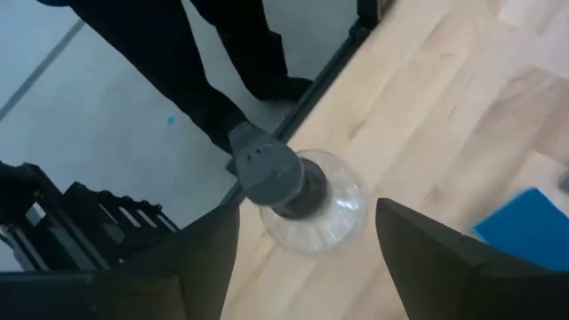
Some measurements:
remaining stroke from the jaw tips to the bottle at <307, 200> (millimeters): 20
